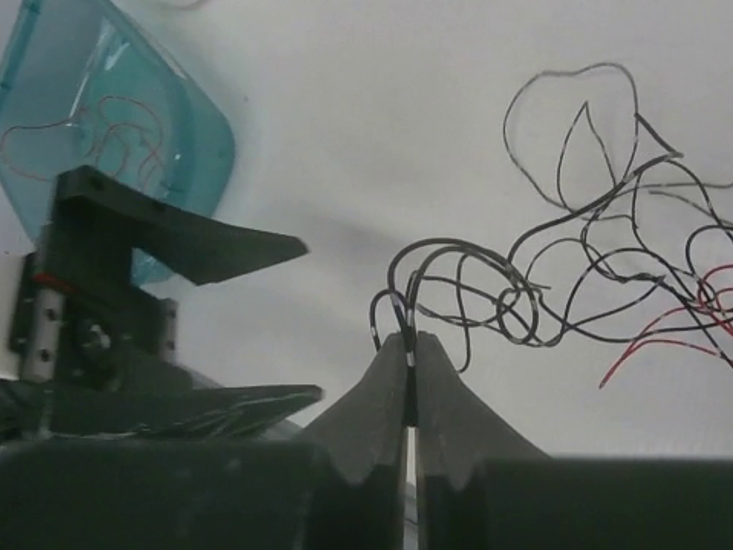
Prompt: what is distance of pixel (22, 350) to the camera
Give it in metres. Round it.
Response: 0.28 metres

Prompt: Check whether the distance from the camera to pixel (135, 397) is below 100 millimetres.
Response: no

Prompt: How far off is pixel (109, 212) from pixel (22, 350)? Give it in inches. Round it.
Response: 3 inches

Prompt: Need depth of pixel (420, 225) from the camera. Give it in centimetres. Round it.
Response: 46 centimetres

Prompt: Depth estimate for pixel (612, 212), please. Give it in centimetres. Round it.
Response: 38 centimetres

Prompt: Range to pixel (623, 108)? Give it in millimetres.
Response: 378 millimetres

